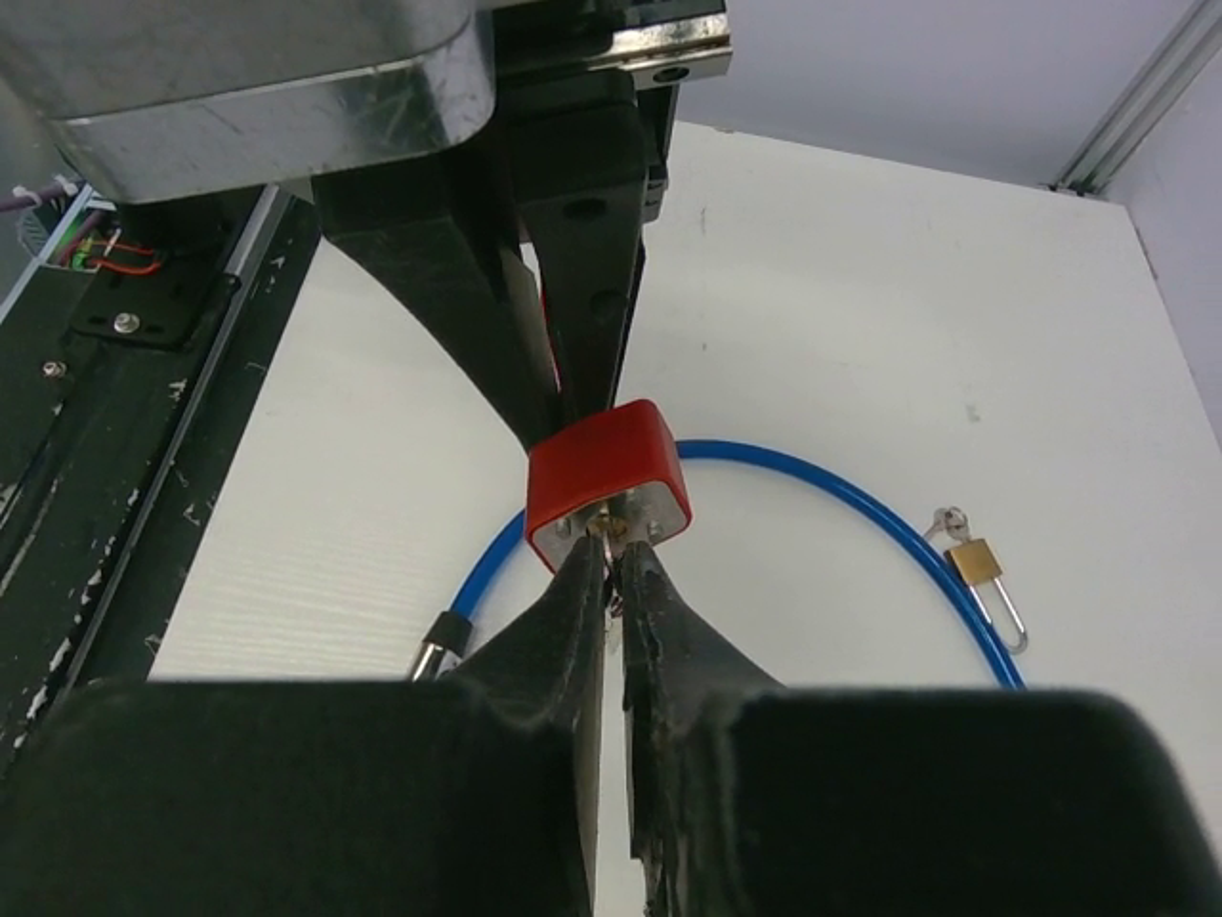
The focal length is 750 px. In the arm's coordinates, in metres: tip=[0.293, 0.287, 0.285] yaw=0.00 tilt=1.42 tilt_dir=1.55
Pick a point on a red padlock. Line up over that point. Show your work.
Red padlock: pixel (608, 472)
Going straight down, the gripper lands at: (537, 779)
Gap right in the image: about -0.002 m
Gap up in the image: about 0.018 m
Image right, in the arm's axes = (cos(yaw), sin(yaw)) = (cos(0.00), sin(0.00)) = (1.000, 0.000)
Image up, in the arm's axes = (-sin(yaw), cos(yaw)) = (0.000, 1.000)
Move = gap right * image right + gap up * image up = -0.002 * (1.000, 0.000) + 0.018 * (0.000, 1.000) = (-0.002, 0.018) m
New position = tip + move = (0.293, 0.287) + (-0.002, 0.018) = (0.291, 0.305) m
Length of the move = sqrt((-0.002)^2 + 0.018^2) = 0.018 m
Lined up already (within 0.02 m)? 0.018 < 0.02, so yes
